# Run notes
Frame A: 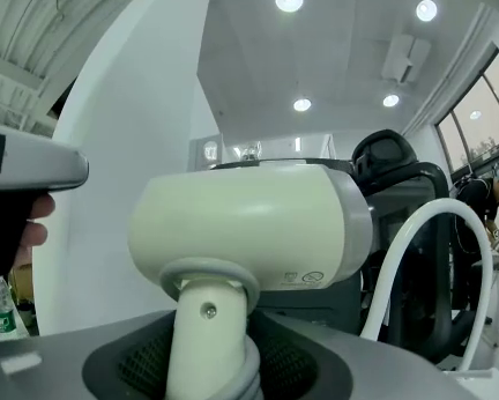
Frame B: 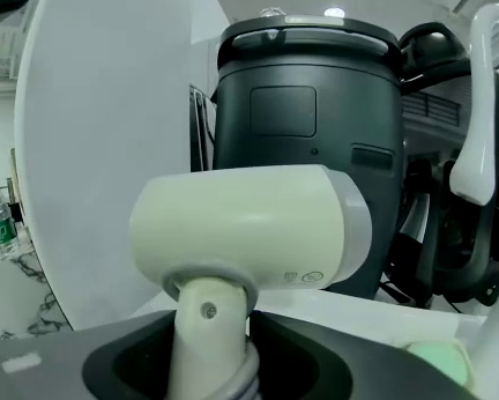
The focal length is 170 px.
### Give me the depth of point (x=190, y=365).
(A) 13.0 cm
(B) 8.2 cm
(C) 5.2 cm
C

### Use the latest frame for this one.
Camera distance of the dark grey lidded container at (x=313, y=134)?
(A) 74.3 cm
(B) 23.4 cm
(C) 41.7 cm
C

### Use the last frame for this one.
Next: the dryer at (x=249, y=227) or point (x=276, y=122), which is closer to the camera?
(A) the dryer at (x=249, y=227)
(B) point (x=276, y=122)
A

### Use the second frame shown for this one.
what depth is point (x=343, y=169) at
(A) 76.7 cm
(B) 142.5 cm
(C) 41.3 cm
C

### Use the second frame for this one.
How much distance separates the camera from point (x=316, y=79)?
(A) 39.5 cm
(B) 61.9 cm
A

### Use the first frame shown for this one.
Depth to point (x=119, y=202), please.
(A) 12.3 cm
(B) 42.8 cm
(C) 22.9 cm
C

